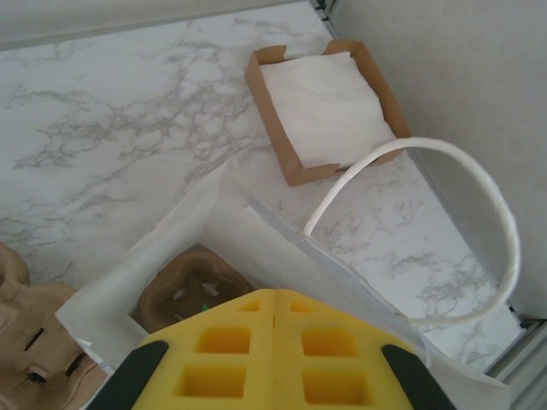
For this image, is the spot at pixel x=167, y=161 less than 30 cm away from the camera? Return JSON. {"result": false}
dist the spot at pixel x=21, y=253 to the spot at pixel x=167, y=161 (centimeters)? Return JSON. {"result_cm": 20}
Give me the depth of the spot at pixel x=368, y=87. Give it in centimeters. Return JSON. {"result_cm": 57}
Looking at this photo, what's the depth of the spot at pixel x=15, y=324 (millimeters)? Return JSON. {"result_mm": 292}
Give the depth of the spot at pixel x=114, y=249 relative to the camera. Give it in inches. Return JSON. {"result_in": 16}
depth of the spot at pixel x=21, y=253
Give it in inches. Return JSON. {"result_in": 15}
